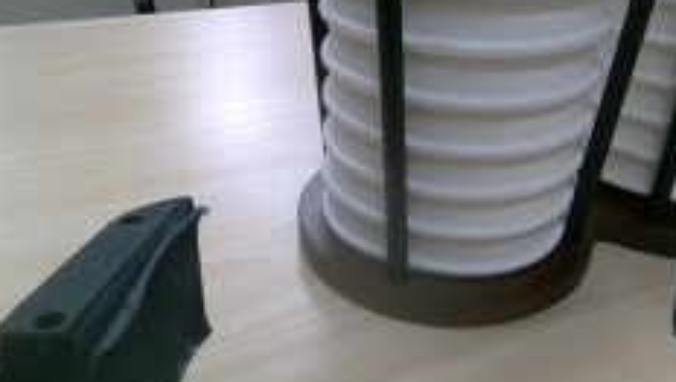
please estimate depth for the point at 473,377 -> 17.6 cm.
Depth estimate for the point at 642,24, please. -> 17.5 cm.
Where along the depth axis is the point at 330,170, counting from the camera? -> 21.2 cm.
How far away does the point at 336,115 sit from the point where this was shot? -> 19.5 cm.
